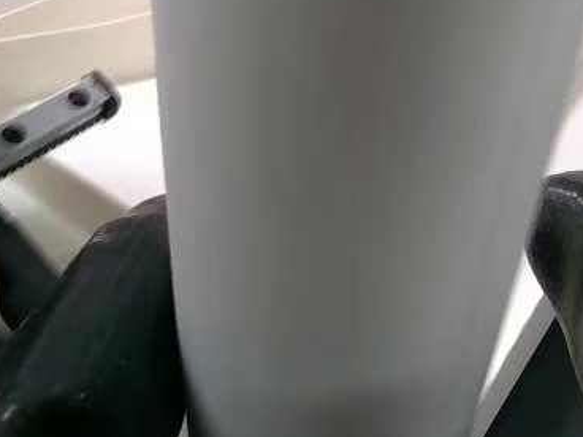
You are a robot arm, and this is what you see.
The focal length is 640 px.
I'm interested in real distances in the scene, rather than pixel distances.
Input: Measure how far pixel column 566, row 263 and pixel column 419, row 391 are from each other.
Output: 29mm
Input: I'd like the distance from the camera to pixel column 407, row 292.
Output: 57mm
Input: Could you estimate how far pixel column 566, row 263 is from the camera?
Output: 79mm
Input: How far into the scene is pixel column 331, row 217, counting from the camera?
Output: 54mm
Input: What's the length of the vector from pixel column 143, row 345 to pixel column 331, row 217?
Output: 22mm
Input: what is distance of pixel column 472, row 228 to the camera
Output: 56mm
